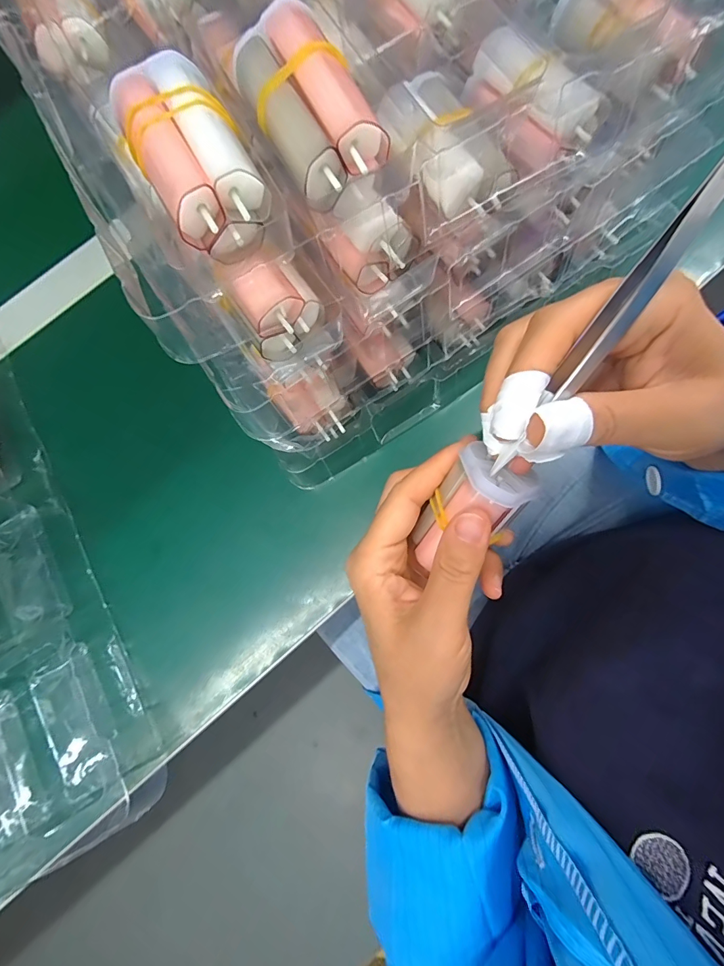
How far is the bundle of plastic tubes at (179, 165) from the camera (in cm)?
15.4
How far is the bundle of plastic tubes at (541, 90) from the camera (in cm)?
18.5
